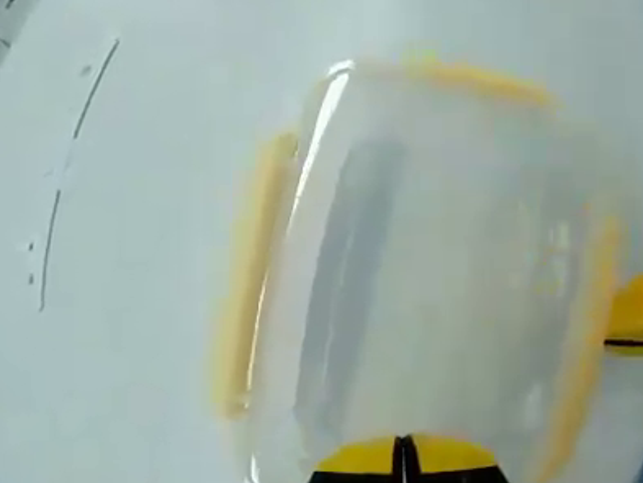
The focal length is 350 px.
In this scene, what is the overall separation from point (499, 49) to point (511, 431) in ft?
0.845

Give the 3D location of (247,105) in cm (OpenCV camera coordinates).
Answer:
(-5.6, -9.5, 22.9)

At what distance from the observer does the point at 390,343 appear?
0.188m

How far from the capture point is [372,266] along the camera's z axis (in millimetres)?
195

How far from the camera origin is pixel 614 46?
17.1cm

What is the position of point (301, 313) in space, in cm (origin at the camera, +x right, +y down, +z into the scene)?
(-1.2, 4.2, 20.2)

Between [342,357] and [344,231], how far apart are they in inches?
2.90

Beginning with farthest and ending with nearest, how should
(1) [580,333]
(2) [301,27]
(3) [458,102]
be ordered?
(2) [301,27], (3) [458,102], (1) [580,333]

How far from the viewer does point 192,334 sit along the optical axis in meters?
0.219

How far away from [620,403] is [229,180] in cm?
30.6

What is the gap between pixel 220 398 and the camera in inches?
8.27

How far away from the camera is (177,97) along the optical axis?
0.812 ft

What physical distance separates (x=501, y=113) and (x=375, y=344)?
16.4 centimetres

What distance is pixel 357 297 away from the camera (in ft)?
0.641

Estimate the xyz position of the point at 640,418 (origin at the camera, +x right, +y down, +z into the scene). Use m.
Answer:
(0.216, 0.122, 0.137)

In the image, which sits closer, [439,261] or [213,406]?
[439,261]

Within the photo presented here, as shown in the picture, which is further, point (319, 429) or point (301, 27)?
point (301, 27)

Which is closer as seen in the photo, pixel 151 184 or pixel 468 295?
pixel 468 295

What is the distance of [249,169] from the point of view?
0.222 m

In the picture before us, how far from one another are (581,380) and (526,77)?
0.678 ft

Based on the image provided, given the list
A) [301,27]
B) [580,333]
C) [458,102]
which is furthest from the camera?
[301,27]

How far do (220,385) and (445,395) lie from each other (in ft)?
0.478

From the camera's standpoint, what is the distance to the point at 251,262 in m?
0.214
